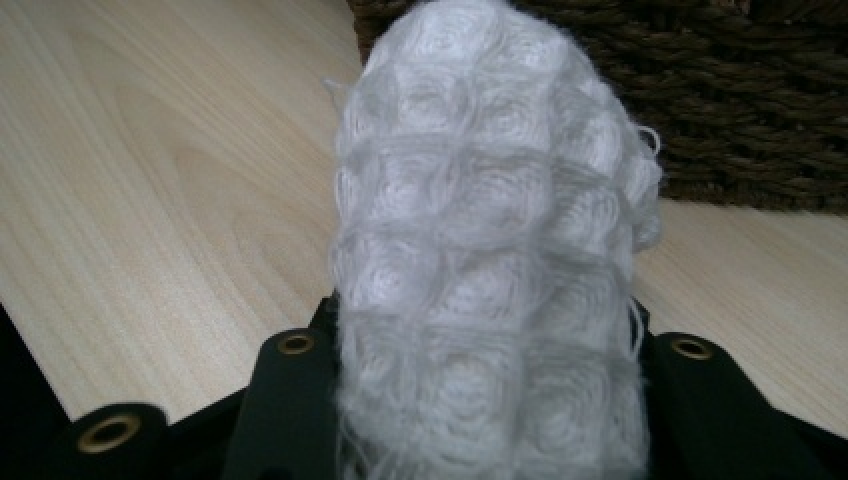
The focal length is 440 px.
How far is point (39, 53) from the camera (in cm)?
17.8
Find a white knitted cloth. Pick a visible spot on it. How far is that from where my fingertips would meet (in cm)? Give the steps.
Where the fingertips would meet: pixel (457, 265), depth: about 11.2 cm
White knitted cloth: pixel (489, 249), depth: about 6.4 cm
Forward = object depth - fingertip depth = 6.4 - 11.2 = -4.8 cm
Right of the fingertips: about 0.1 cm
Down from the fingertips: about -0.5 cm
Distance = sqrt(forward^2 + right^2 + down^2) = sqrt((-4.8)^2 + 0.1^2 + (-0.5)^2) = 4.8 cm
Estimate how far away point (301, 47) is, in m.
0.178
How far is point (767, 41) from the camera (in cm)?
10.5
